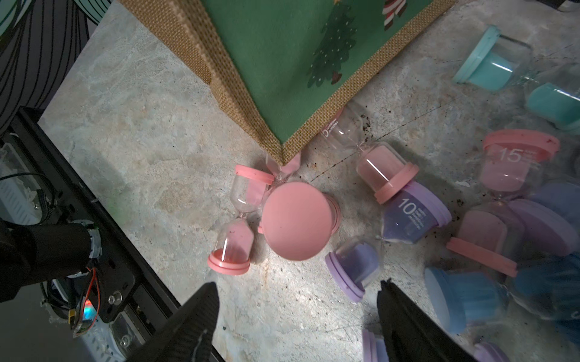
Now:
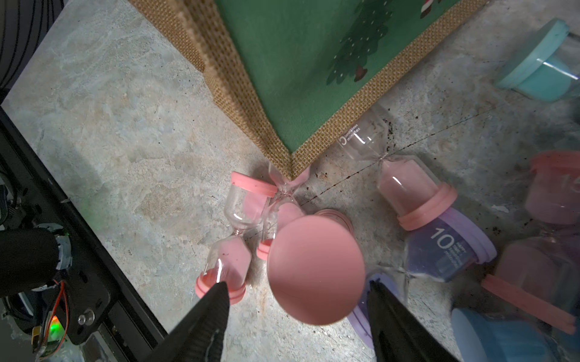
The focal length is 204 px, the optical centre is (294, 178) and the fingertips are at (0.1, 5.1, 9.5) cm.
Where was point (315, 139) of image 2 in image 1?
[301, 132]
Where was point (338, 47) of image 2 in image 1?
[313, 58]
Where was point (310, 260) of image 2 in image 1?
[292, 213]
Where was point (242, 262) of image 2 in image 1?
[246, 240]
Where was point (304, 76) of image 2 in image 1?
[287, 81]
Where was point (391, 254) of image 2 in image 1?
[372, 228]
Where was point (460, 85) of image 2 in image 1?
[425, 83]
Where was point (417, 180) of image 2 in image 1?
[386, 160]
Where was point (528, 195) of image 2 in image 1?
[482, 169]
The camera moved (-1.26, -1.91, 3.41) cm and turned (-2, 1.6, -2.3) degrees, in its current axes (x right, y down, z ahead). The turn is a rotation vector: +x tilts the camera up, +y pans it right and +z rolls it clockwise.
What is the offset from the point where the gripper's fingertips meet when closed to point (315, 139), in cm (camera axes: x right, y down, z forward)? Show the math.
Same point in image 1: (301, 132)
Lens distortion: small
Without the rotation = (301, 132) rotated by (2, -1.6, 2.3) degrees = (297, 125)
Disparity in x = 297 − 315 = -18 px
Pixels from centre = 297 − 294 = 3 px
Depth = (focal length × move right − pixels from centre × move ahead) ÷ disparity = (204 × (-1.26) − 3 × 3.41) ÷ (-18) = (-257.04 − 10.23) ÷ (-18) = -267.27 ÷ (-18) = 14.8 cm
Right of the camera ≈ 1.5 cm
Down from the camera ≈ -2.6 cm
From the fingertips = (right, down, depth) − fingertips = (1.5, -2.6, 14.8) − (0.1, 5.1, 9.5) = (1.4, -7.7, 5.3) cm
Between the fingers? no
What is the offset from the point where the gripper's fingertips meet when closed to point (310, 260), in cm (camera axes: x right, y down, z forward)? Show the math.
Same point in image 1: (292, 213)
Lens distortion: small
Without the rotation = (292, 213) rotated by (2, -1.6, 2.3) degrees = (285, 206)
Disparity in y = 206 − 260 = -54 px
Pixels from centre = 206 − 178 = 28 px
Depth = (focal length × move down − pixels from centre × move ahead) ÷ disparity = (204 × (-1.91) − 28 × 3.41) ÷ (-54) = (-389.64 − 95.48) ÷ (-54) = -485.12 ÷ (-54) = 9.0 cm
Right of the camera ≈ 0.7 cm
Down from the camera ≈ 3.4 cm
From the fingertips = (right, down, depth) − fingertips = (0.7, 3.4, 9.0) − (0.1, 5.1, 9.5) = (0.6, -1.7, -0.5) cm
Between the fingers? maybe
